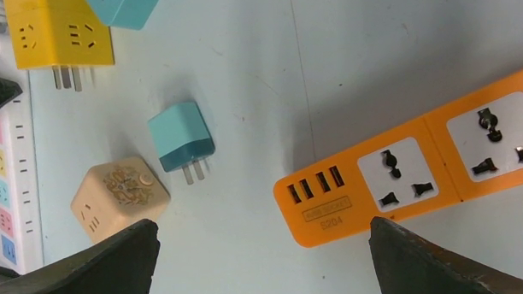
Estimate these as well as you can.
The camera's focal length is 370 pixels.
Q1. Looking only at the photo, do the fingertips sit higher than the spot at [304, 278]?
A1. Yes.

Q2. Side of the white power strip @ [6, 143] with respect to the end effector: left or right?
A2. From what I can see, left.

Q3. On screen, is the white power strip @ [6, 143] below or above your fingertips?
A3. In the 2D image, the white power strip @ [6, 143] is above the fingertips.

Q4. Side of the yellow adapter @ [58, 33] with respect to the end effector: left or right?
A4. From what I can see, left.

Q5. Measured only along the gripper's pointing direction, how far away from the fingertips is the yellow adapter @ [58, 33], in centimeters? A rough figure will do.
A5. Around 19 centimeters to go.

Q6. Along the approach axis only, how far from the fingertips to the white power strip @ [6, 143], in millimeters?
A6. Roughly 217 millimeters.

